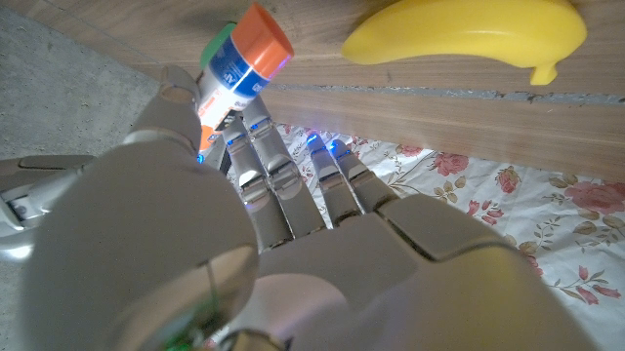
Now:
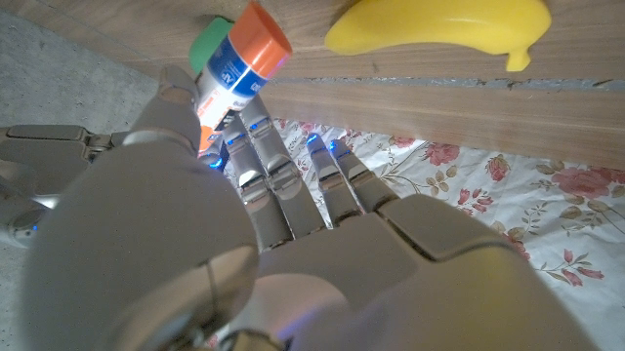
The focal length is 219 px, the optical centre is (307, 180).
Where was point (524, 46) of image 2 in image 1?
[554, 60]
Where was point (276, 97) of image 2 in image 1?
[283, 103]
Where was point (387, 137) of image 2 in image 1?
[394, 146]
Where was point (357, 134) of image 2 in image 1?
[363, 141]
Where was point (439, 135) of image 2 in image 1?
[448, 145]
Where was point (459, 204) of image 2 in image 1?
[468, 215]
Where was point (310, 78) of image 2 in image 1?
[319, 85]
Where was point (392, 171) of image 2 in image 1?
[398, 179]
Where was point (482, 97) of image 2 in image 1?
[499, 109]
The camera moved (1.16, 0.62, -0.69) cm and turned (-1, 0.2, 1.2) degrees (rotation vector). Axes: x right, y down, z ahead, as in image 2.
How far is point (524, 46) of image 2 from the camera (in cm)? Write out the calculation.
In image 1: (554, 60)
Lens distortion: small, but non-square pixels can throw off triangulation
Estimated depth ≈ 15.1 cm
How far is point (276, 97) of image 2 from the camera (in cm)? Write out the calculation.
In image 1: (283, 103)
Lens distortion: small, but non-square pixels can throw off triangulation
Estimated depth ≈ 51.6 cm
